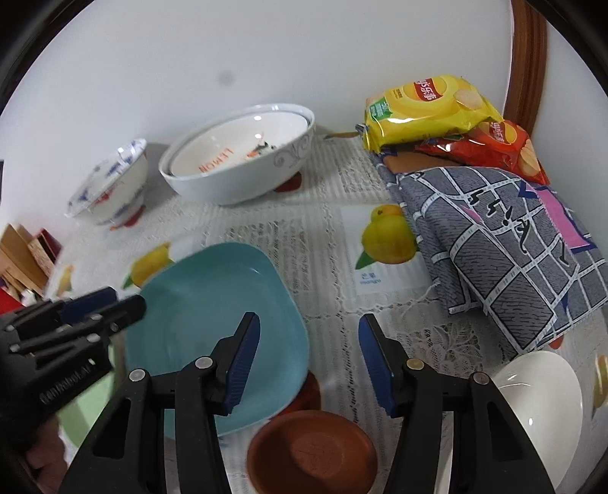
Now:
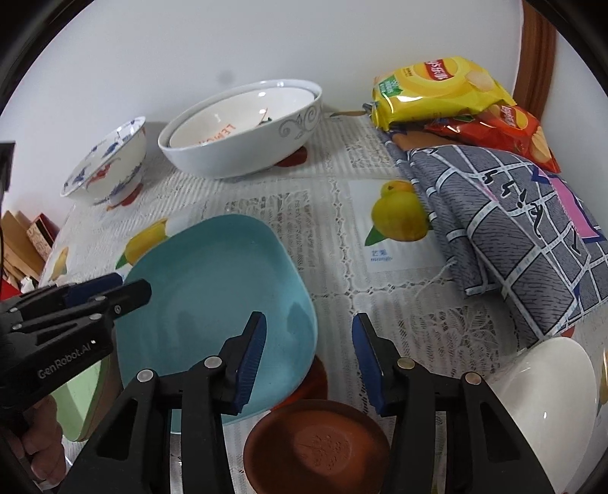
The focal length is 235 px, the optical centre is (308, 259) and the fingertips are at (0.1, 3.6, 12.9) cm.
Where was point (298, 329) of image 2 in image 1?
[292, 347]
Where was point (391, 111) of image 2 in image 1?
[382, 135]
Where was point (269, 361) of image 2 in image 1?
[266, 376]
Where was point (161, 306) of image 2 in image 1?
[165, 329]
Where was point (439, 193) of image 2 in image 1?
[424, 217]
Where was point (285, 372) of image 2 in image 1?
[281, 386]
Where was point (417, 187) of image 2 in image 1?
[406, 210]
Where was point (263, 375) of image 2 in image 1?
[261, 387]
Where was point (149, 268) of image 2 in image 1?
[152, 292]
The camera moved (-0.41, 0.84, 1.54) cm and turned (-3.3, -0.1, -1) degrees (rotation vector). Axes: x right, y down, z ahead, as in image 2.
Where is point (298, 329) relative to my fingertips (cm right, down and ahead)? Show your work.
Same point in image 1: (292, 347)
Lens distortion: small
Corrected for the turn = (292, 347) rotated by (3.3, 0.1, 1) degrees = (291, 332)
Shift in x = 291 - 298 = -7 px, too small to triangulate
Estimated depth ~ 12.8 cm
Right of the camera ~ -0.6 cm
Down from the camera ~ 4.0 cm
From the fingertips = (right, down, depth) - fingertips = (-0.6, 4.0, 12.8) - (0.1, 3.6, 12.9) = (-0.7, 0.4, -0.1) cm
Between the fingers? yes
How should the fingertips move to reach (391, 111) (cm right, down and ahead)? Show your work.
Same point in image 1: (382, 135)
Lens distortion: too large to triangulate
Estimated depth ~ 21.9 cm
Right of the camera ~ 9.6 cm
Down from the camera ~ -17.0 cm
From the fingertips = (right, down, depth) - fingertips = (9.6, -17.0, 21.9) - (0.1, 3.6, 12.9) = (9.5, -20.6, 9.0) cm
Between the fingers? no
